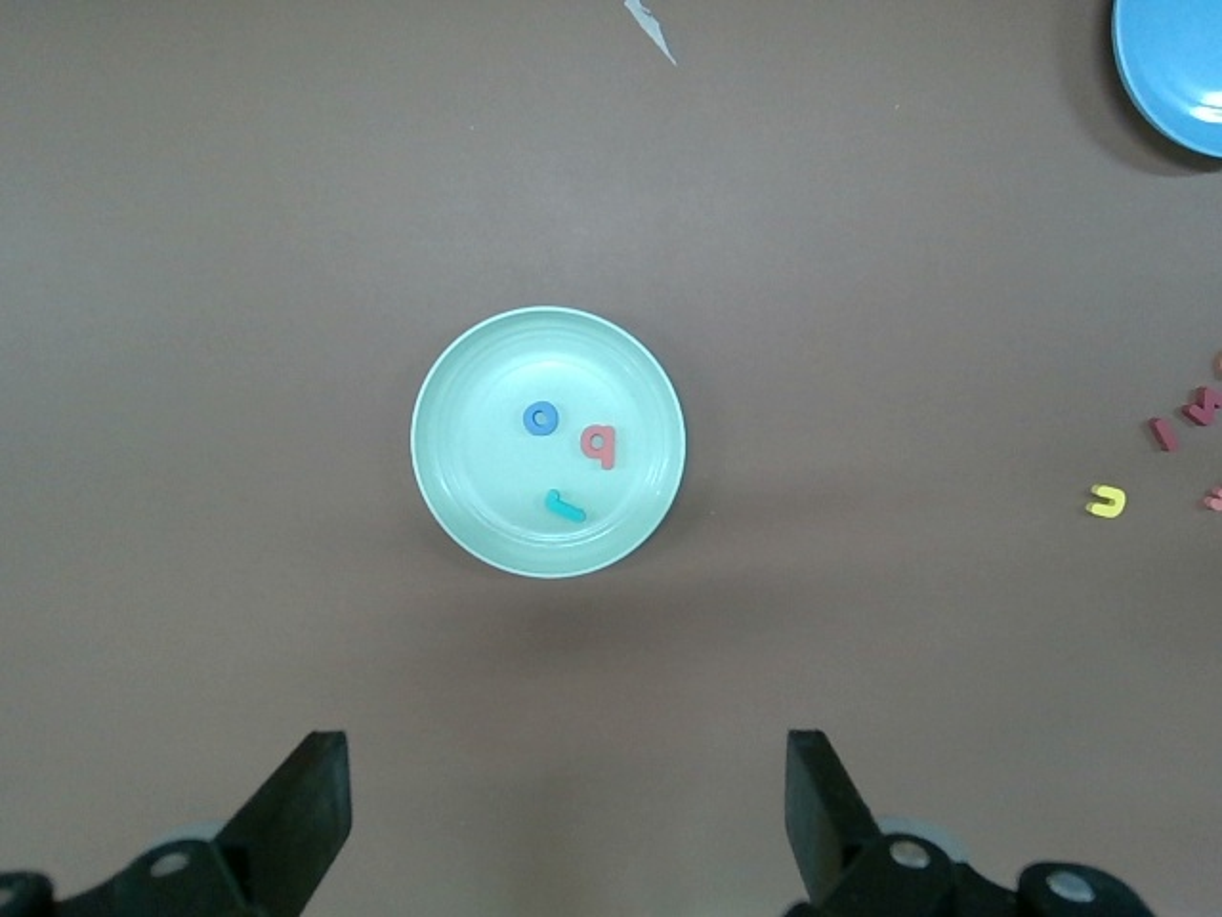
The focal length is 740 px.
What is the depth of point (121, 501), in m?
0.562
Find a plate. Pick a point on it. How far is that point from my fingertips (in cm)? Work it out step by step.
Where the fingertips would meet: at (570, 746), depth: about 16.4 cm
Plate: at (548, 440), depth: about 55.1 cm
Ahead = object depth - fingertip depth = 55.1 - 16.4 = 38.7 cm
Right of the fingertips: about -4.0 cm
Down from the fingertips: about -8.2 cm
Straight-line distance = sqrt(ahead^2 + right^2 + down^2) = sqrt(38.7^2 + (-4.0)^2 + (-8.2)^2) = 39.8 cm
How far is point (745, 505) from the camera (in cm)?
56.7
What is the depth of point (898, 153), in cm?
52.4
